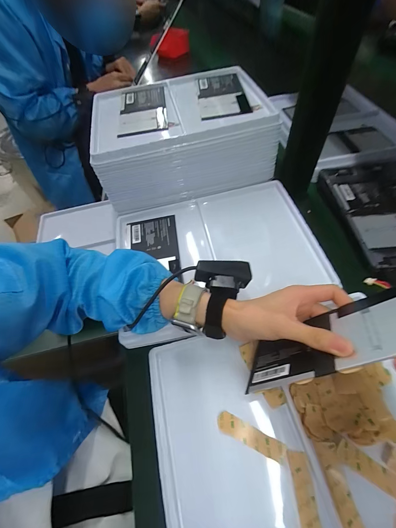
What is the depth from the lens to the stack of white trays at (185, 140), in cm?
52.4
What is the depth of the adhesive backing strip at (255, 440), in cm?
29.0
